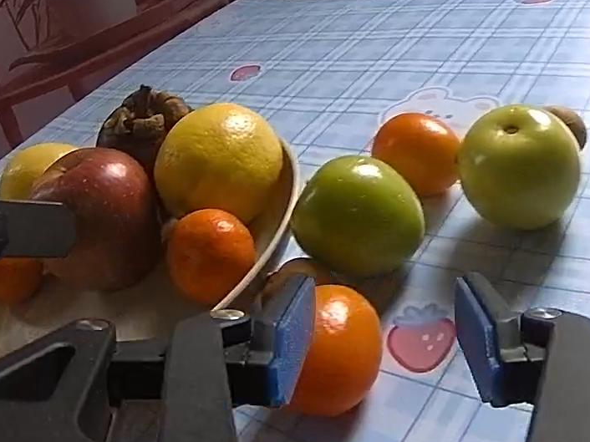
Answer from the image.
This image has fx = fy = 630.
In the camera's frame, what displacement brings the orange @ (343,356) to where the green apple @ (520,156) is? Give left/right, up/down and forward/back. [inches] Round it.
2 right / 2 up / 2 forward
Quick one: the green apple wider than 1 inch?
Yes.
